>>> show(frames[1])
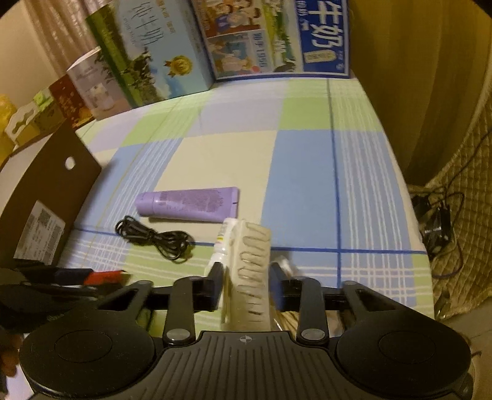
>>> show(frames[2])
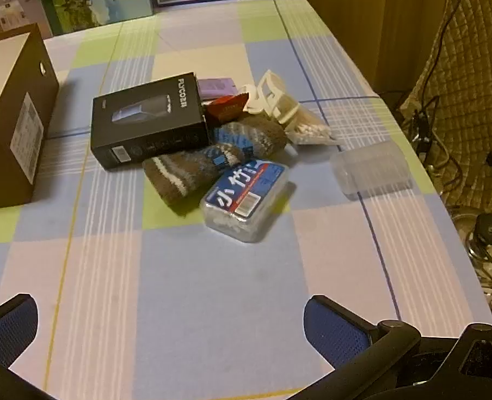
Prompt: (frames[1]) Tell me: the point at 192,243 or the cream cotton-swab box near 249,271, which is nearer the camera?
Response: Pretty sure it's the cream cotton-swab box near 249,271.

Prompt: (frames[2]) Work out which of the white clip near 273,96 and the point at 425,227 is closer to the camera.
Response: The point at 425,227, it seems.

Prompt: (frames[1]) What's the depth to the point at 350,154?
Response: Close to 9.8in.

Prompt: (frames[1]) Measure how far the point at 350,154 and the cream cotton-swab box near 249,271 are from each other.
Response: That's roughly 7.9in.

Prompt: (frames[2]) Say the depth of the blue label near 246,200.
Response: Close to 14.6in.

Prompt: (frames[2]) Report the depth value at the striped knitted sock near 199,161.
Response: The depth is 15.4in.

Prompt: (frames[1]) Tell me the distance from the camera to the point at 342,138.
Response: Around 10.5in.

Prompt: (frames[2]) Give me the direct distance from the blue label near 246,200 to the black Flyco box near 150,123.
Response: Around 5.3in, point to point.

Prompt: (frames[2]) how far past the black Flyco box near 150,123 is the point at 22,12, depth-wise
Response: That's about 8.5in.

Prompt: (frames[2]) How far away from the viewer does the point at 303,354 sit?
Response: Roughly 12.0in.

